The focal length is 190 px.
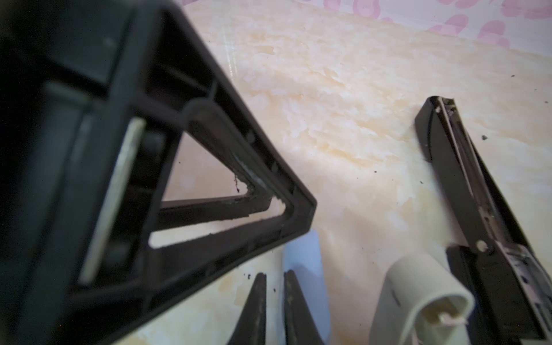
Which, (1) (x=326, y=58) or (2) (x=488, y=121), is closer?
(2) (x=488, y=121)

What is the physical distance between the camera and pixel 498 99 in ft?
0.77

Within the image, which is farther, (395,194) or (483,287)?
(395,194)

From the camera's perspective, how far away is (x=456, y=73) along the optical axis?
0.877 feet

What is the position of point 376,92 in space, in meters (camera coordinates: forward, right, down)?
(0.243, 0.129, -0.094)

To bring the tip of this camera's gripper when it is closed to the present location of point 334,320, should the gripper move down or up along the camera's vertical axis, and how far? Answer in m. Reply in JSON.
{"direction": "down", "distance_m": 0.032}

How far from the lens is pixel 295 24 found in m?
0.37

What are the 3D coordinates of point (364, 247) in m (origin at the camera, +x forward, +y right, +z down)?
(0.139, 0.065, 0.050)

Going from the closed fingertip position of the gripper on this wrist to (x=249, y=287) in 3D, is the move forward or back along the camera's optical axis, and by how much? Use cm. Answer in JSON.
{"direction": "forward", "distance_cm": 3.1}

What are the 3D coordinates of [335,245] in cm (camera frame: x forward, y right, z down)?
(14.0, 4.4, 4.9)

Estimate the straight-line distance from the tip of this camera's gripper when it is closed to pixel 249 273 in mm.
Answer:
41

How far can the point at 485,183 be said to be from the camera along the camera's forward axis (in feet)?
0.45

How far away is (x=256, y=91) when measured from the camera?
246mm

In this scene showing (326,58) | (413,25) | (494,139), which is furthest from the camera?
(413,25)

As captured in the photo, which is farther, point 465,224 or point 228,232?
point 465,224

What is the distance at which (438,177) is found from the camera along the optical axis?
0.564ft

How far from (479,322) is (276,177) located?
0.14 metres

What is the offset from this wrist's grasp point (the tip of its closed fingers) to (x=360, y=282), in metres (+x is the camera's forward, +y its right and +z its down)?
(0.032, 0.057, 0.017)

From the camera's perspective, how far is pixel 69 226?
30mm

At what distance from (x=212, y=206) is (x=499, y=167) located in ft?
0.83

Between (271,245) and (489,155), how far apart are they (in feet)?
0.79

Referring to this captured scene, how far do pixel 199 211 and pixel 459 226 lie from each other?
0.612 ft

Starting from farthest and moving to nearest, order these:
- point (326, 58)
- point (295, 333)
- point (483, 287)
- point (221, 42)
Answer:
point (221, 42), point (326, 58), point (483, 287), point (295, 333)

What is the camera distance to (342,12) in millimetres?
401

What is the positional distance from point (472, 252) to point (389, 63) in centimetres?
25.5

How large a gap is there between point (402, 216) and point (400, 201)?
0.040ft

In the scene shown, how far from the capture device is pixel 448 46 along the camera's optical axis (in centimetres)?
31.2
